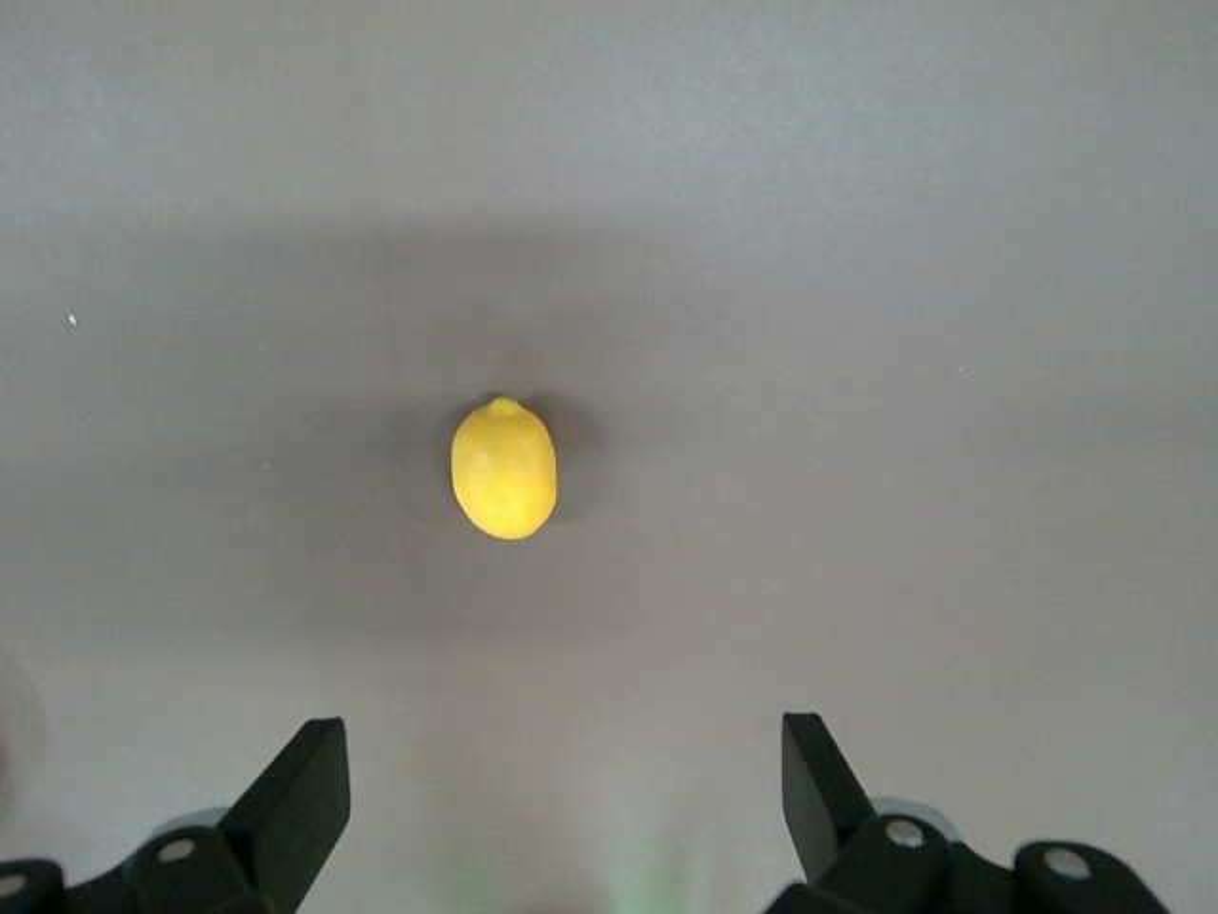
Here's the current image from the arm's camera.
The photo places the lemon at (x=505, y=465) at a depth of 17.0 inches.
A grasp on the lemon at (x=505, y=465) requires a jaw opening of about 2.5 inches.
